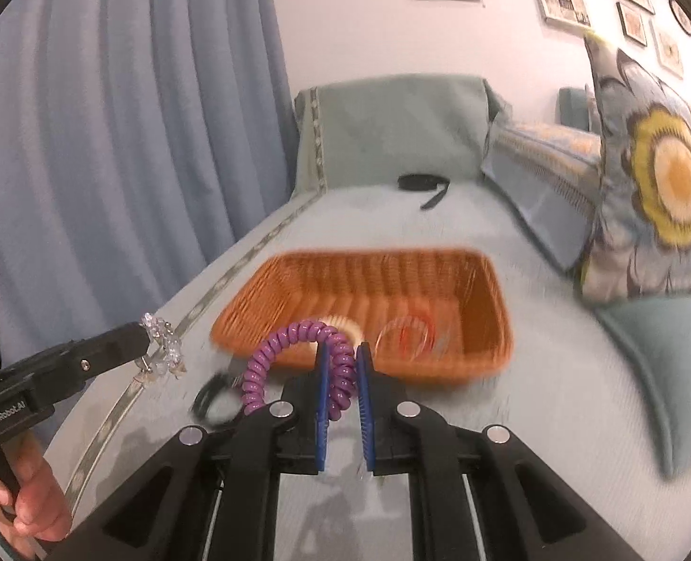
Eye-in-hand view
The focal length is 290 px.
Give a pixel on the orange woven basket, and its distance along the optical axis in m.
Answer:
[487, 316], 0.253 m
